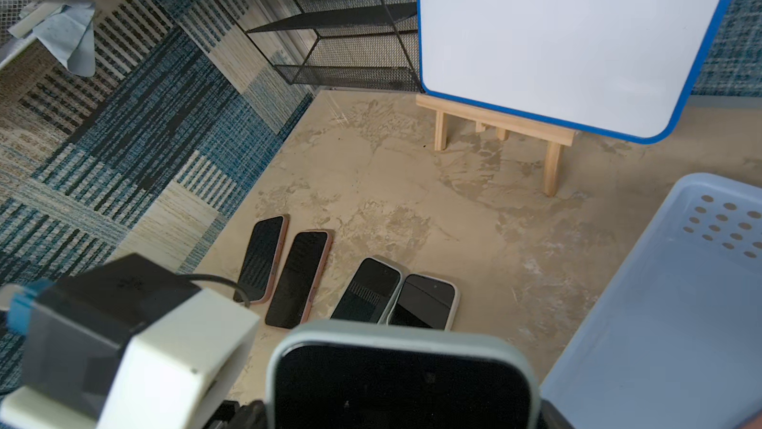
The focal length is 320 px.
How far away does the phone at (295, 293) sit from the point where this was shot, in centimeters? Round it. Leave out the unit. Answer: 49
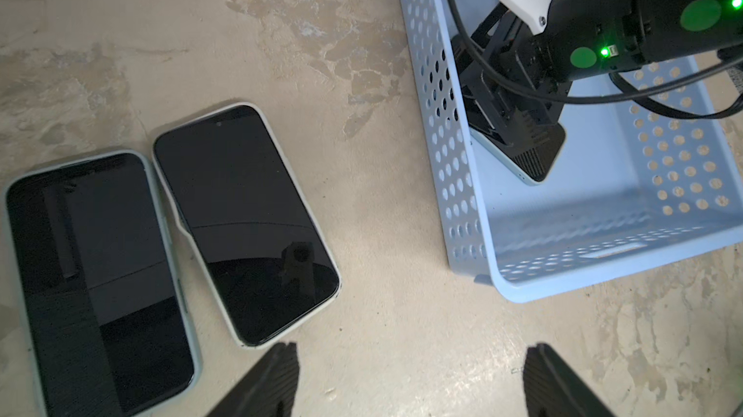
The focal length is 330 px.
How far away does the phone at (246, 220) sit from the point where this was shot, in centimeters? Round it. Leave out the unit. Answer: 22
